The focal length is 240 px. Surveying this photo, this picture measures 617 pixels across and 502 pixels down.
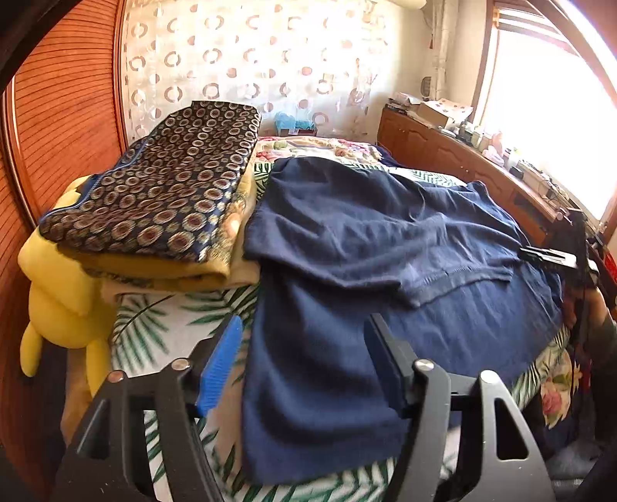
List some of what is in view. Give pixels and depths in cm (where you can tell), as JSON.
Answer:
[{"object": "navy shirt", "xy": [370, 247], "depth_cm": 23.2}, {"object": "yellow plush toy", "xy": [58, 294]}, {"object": "bed", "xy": [154, 332], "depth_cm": 15.4}, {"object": "bright window", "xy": [555, 116]}]

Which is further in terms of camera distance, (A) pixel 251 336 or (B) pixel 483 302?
(B) pixel 483 302

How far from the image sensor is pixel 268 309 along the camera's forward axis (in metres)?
0.178

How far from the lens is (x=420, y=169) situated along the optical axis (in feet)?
5.447

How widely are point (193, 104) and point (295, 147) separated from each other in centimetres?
95.6

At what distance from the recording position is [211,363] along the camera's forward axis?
75 mm

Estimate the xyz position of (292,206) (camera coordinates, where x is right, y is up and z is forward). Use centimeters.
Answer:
(-1.0, 5.7, 24.7)

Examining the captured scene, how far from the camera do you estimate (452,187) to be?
41.2cm

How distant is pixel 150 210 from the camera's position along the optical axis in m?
0.149

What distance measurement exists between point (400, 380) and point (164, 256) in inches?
6.03

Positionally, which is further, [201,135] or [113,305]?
[201,135]

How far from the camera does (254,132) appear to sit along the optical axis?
291 mm

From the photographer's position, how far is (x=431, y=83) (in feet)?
4.884

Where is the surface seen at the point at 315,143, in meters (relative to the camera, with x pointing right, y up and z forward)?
(0.075, 0.662, 1.243)

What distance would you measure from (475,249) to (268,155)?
1.012 metres

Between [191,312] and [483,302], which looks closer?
[191,312]

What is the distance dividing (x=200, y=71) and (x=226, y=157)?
72.77 inches

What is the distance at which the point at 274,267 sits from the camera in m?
0.200
